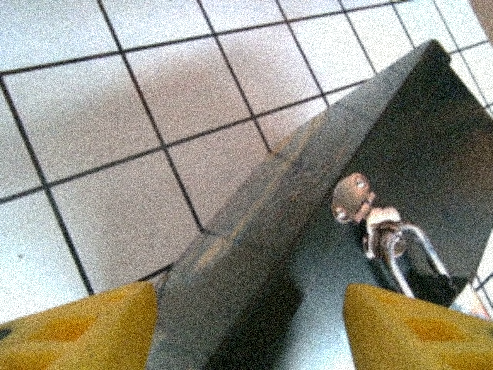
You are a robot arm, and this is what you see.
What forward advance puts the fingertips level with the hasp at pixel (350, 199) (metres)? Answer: Around 0.033 metres to go.
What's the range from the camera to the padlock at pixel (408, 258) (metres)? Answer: I'd estimate 0.121 metres.
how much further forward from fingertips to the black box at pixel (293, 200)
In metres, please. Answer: Approximately 0.054 metres.
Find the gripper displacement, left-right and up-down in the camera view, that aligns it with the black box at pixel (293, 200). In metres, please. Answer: Adjust 0.020 metres to the right and 0.004 metres up.
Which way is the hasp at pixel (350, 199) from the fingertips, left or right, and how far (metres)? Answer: About 0.039 metres to the right, I think.
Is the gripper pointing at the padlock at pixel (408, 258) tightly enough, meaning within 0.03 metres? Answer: nope
